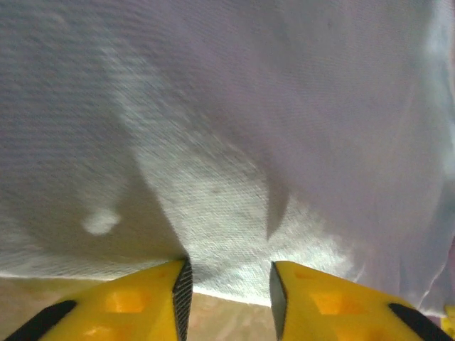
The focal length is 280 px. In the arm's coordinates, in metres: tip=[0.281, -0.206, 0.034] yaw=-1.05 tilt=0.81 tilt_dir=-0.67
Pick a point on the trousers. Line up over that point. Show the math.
Trousers: pixel (227, 177)
Where the gripper would land: (206, 243)
Gap right in the image ≈ 0.014 m
Gap up in the image ≈ 0.022 m
Image right, in the arm's axes = (cos(yaw), sin(yaw)) = (cos(-1.05), sin(-1.05)) = (0.498, -0.867)
Image up, in the arm's axes = (-sin(yaw), cos(yaw)) = (0.867, 0.498)
Move = gap right · image right + gap up · image up = 0.014 · (0.498, -0.867) + 0.022 · (0.867, 0.498) = (0.026, -0.001) m
Target = tip + move = (0.281, -0.206) + (0.026, -0.001) = (0.307, -0.207) m
Length of the move = √(0.026² + (-0.001)²) = 0.026 m
Already lined up (within 0.02 m)? 0.026 ≥ 0.02, so no
